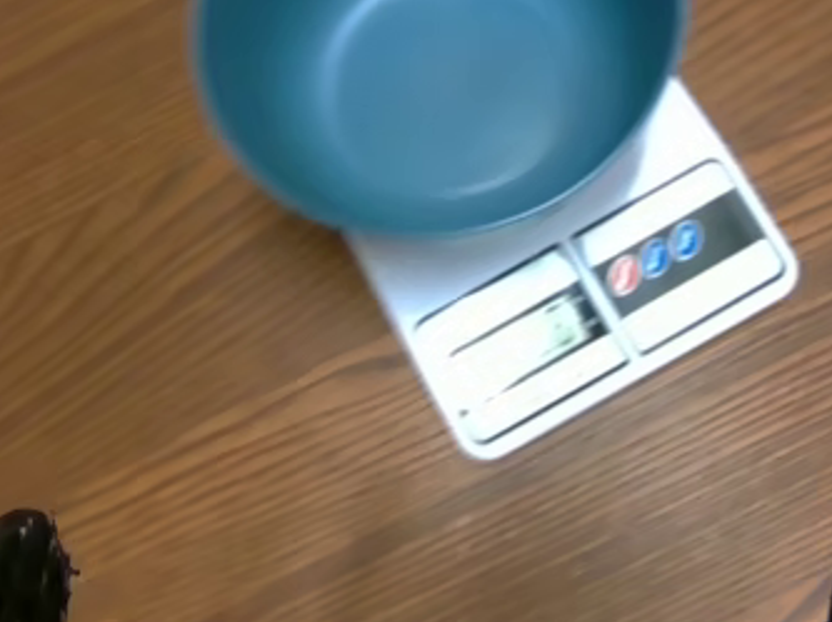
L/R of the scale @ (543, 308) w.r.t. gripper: right
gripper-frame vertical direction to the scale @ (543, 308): down
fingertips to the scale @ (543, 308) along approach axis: 0.215 m
